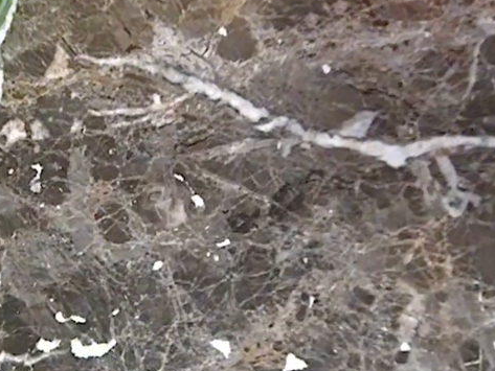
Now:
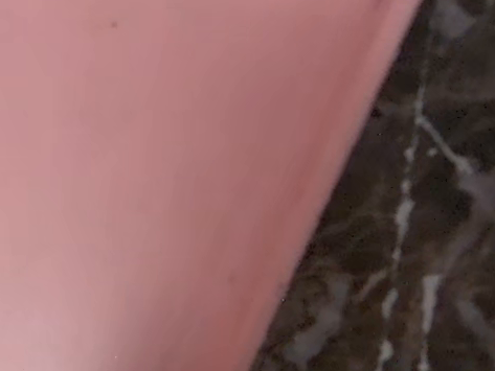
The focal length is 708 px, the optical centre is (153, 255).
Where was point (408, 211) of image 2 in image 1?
out of view
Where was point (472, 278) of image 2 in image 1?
out of view
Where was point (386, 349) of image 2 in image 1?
out of view
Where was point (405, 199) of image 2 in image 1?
out of view
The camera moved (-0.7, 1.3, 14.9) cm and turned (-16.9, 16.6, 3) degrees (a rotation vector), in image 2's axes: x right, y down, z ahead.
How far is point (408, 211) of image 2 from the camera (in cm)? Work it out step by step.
Match in image 1: out of view, so can't triangulate
Depth ≈ 10.8 cm
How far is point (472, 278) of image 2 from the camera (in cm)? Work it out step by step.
Match in image 1: out of view, so can't triangulate
Depth ≈ 10.8 cm
